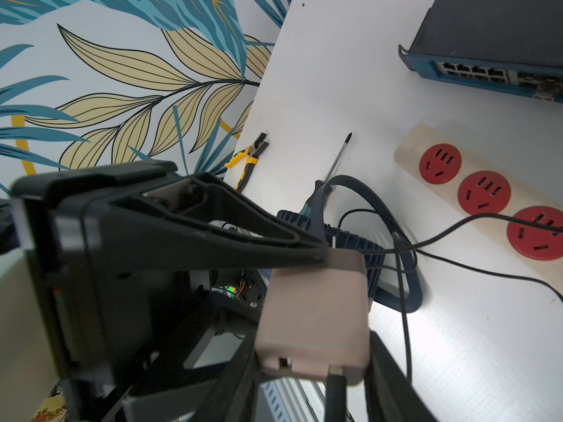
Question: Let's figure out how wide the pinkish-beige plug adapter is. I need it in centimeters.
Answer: 4 cm

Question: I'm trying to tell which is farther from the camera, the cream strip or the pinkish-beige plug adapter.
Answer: the cream strip

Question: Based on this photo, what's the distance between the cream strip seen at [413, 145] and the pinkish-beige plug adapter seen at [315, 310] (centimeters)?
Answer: 22 cm

